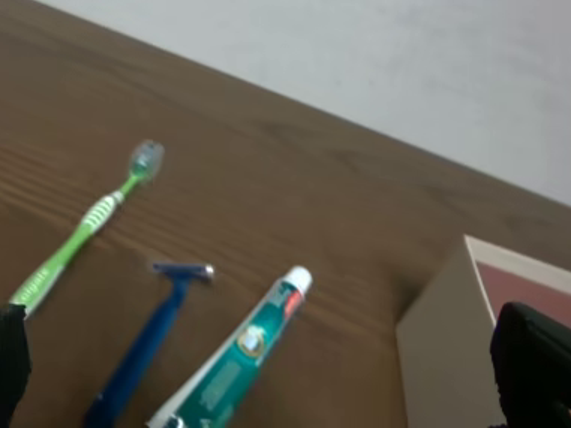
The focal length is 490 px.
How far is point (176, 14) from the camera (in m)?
0.59
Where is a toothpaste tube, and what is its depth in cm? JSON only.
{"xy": [200, 406], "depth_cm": 24.1}
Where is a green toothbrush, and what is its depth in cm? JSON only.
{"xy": [30, 294], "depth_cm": 26.7}
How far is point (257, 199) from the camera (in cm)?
42.3
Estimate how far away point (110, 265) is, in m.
0.31
